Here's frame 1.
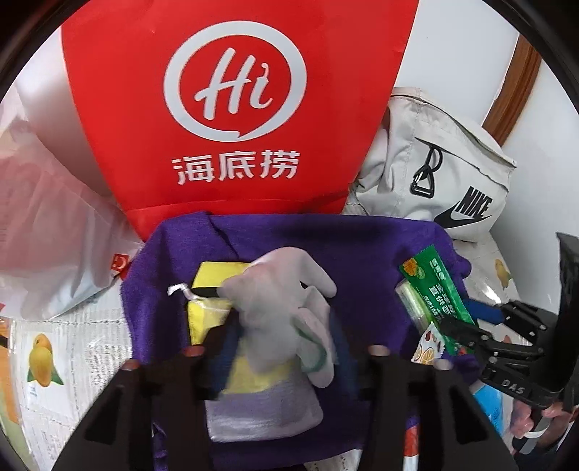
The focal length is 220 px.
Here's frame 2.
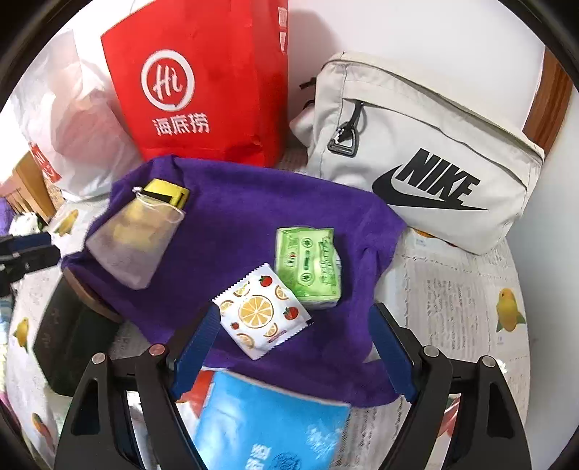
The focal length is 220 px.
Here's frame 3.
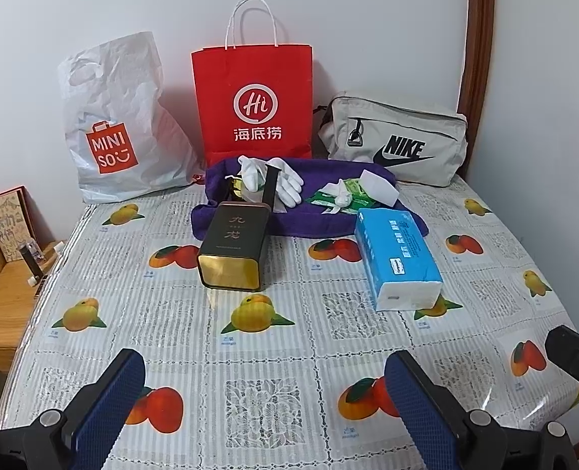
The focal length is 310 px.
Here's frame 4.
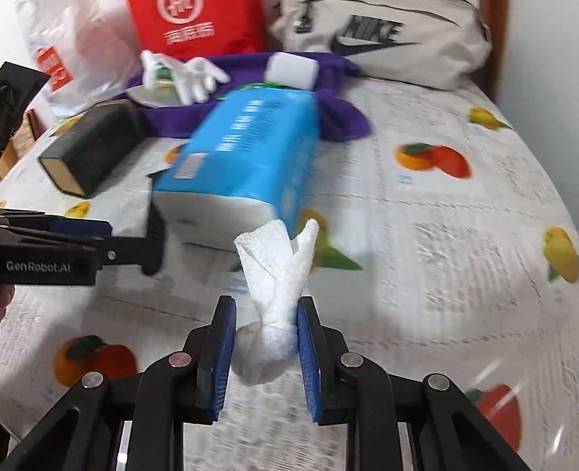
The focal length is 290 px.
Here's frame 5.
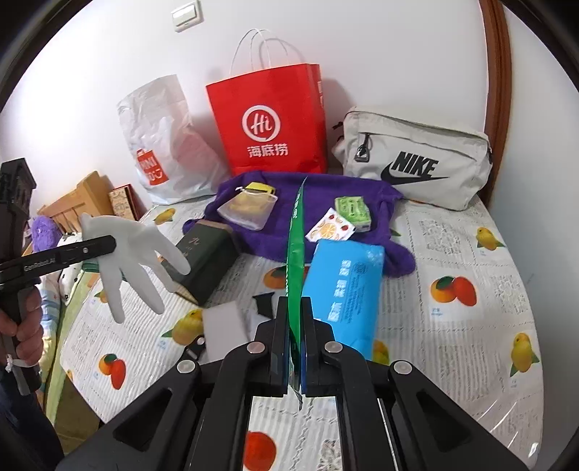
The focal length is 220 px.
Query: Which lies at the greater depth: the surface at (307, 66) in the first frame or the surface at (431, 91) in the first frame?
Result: Looks like the surface at (431, 91) in the first frame.
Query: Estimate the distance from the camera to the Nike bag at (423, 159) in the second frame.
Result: Close to 0.185 m.
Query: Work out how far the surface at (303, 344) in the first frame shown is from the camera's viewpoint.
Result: I'd estimate 0.140 m.
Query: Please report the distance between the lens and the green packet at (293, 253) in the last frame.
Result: The camera is 0.118 m from the green packet at (293, 253) in the last frame.
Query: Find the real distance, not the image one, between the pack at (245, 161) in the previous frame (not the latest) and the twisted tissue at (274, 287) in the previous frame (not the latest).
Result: I'd say 0.088 m.
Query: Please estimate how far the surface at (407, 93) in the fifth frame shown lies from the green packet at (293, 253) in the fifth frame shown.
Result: Around 0.553 m, point to point.
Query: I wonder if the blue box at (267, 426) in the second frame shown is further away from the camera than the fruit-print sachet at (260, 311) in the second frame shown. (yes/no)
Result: no
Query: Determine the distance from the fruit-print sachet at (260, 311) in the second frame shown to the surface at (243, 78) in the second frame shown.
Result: Around 0.221 m, point to point.
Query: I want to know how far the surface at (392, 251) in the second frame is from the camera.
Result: Roughly 0.185 m.
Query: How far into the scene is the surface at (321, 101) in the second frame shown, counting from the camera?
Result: About 0.218 m from the camera.
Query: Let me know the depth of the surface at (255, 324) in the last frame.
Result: Close to 0.279 m.
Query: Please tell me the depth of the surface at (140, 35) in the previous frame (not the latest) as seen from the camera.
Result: Roughly 0.404 m from the viewpoint.
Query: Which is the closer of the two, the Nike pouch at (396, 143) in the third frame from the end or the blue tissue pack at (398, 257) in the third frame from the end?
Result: Going with the blue tissue pack.
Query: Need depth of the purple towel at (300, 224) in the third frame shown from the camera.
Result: Roughly 0.484 m from the viewpoint.
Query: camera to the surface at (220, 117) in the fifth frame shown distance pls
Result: It's about 0.421 m away.
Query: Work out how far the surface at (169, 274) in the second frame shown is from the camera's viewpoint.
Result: Approximately 0.207 m.
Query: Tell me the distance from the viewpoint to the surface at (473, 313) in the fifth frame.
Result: 0.229 m, roughly.
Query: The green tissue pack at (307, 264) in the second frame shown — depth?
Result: Approximately 0.191 m.
